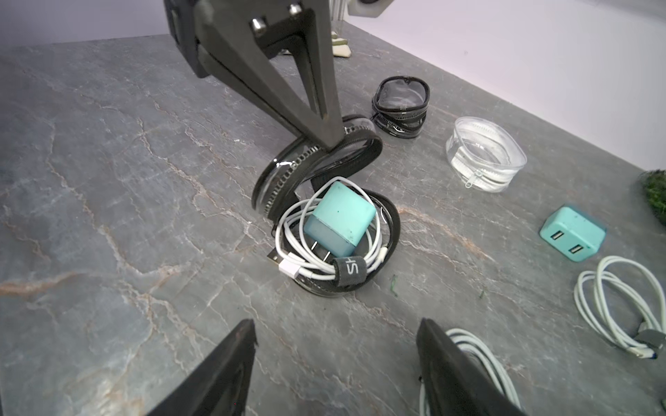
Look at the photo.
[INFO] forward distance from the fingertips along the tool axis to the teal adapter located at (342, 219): 6.6 cm.
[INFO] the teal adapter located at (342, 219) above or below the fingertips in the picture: Above.
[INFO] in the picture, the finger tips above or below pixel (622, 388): Above.
